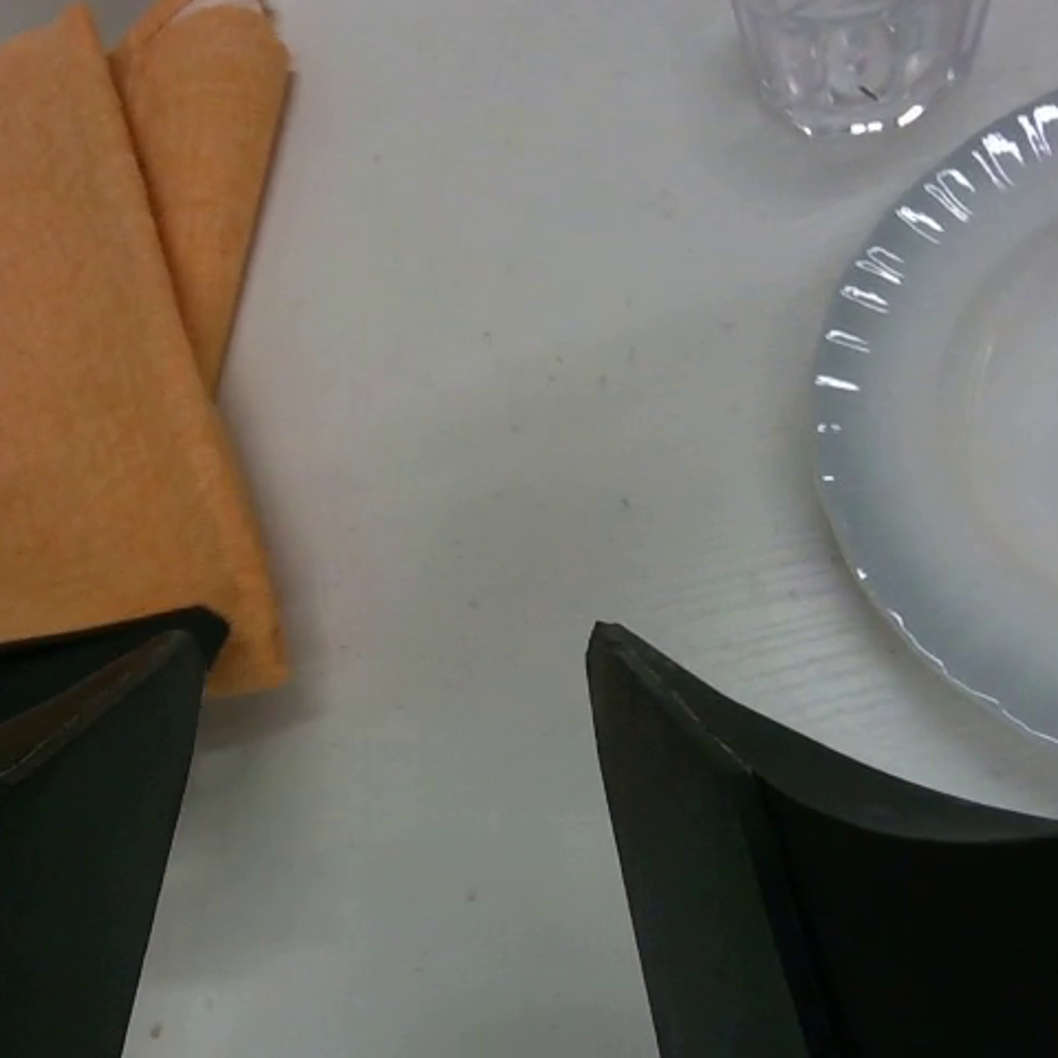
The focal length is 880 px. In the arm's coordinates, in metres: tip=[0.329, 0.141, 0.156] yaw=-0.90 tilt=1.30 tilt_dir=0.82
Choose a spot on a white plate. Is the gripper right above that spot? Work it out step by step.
White plate: pixel (970, 364)
Where the gripper would land: (609, 746)
Error right in the image ≈ 0.113 m
Error up in the image ≈ 0.094 m
Image right, in the arm's axes = (cos(yaw), sin(yaw)) = (cos(-0.90), sin(-0.90)) = (0.622, -0.783)
Image up, in the arm's axes = (-sin(yaw), cos(yaw)) = (0.783, 0.622)
Move = error right × image right + error up × image up = 0.113 × (0.622, -0.783) + 0.094 × (0.783, 0.622) = (0.144, -0.030) m
New position = tip + move = (0.329, 0.141) + (0.144, -0.030) = (0.473, 0.111) m
Distance to move = √(0.144² + (-0.030)²) = 0.147 m
Lined up (within 0.02 m)? 0.147 ≥ 0.02, so no
